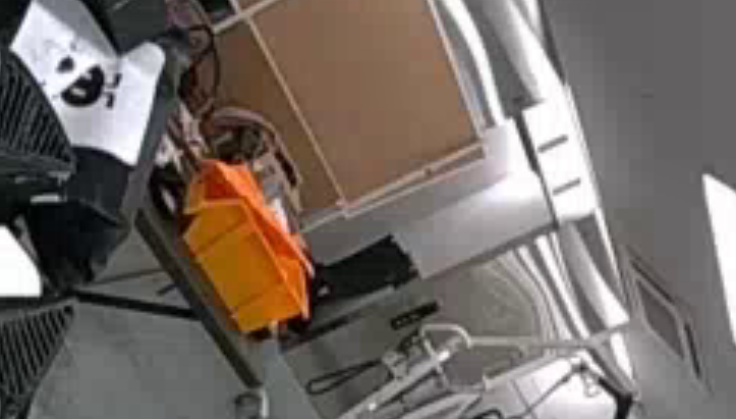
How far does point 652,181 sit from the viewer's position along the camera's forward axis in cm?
430.1

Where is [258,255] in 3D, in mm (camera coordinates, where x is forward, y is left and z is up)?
(1351, 230, -95)

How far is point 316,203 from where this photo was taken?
377.7 cm

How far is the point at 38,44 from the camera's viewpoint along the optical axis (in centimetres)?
29.2

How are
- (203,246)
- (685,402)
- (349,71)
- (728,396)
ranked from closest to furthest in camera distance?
(203,246), (349,71), (728,396), (685,402)

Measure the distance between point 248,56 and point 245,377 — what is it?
2284 millimetres

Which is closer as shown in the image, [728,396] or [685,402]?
[728,396]

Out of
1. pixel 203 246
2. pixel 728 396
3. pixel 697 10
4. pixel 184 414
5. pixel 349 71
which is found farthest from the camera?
pixel 728 396

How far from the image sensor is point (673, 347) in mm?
4994

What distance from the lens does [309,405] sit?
15.094ft

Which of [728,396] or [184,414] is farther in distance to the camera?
[728,396]

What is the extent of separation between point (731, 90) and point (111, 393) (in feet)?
9.629

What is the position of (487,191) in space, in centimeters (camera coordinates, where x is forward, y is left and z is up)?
(491.9, -83.1, 12.8)

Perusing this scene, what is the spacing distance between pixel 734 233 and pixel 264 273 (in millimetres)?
3068

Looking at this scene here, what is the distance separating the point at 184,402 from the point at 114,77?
105.81 inches

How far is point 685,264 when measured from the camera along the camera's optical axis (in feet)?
14.557

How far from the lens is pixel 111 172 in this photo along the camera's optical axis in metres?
0.326

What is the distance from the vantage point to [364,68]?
3505 millimetres

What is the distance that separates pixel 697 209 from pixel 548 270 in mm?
1346

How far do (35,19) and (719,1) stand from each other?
3.236m

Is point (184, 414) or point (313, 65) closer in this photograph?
point (184, 414)

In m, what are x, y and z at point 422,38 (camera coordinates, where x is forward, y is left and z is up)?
(3.507, -0.267, 0.880)

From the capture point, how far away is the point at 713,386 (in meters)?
4.780
